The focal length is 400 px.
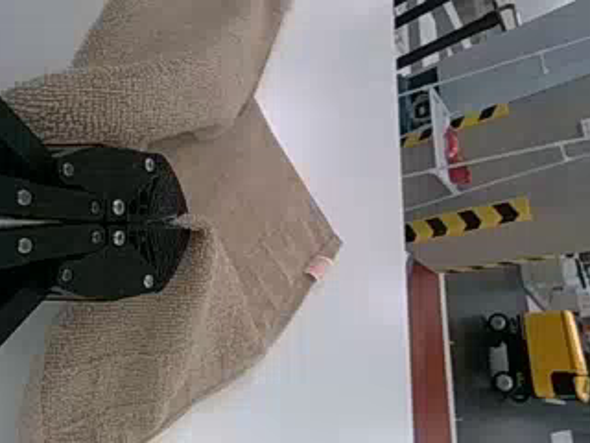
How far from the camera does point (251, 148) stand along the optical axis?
1.270 feet

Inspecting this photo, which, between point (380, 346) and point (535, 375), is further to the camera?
point (535, 375)

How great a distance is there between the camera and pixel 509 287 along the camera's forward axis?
16.480 feet

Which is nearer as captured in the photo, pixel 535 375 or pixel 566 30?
pixel 566 30

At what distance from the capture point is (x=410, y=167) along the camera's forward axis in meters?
2.502

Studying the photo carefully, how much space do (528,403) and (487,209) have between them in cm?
374.0

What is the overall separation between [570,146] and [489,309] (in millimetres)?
2586

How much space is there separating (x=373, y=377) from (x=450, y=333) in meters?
2.832

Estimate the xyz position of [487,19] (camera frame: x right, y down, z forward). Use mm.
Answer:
(965, -1013, 1924)

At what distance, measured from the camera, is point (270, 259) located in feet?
1.225

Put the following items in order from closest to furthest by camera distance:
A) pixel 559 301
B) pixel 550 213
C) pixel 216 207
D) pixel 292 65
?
pixel 216 207
pixel 292 65
pixel 550 213
pixel 559 301

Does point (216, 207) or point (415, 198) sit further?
point (415, 198)

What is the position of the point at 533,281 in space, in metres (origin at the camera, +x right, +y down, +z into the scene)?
(3.713, 0.933, 5.952)

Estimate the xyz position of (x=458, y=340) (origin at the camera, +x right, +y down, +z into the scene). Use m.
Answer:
(1.297, 0.946, 3.092)

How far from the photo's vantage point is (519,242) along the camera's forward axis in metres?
2.292

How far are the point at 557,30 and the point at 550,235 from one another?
47.62 inches

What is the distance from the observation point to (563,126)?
1.975 metres

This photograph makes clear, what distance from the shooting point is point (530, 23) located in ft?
7.759

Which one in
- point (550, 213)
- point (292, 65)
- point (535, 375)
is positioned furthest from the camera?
point (535, 375)

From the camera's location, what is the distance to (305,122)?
0.474 metres

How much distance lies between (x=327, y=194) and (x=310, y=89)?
138mm

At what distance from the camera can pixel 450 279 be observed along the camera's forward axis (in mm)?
3247

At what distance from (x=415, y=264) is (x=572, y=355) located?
179.7cm
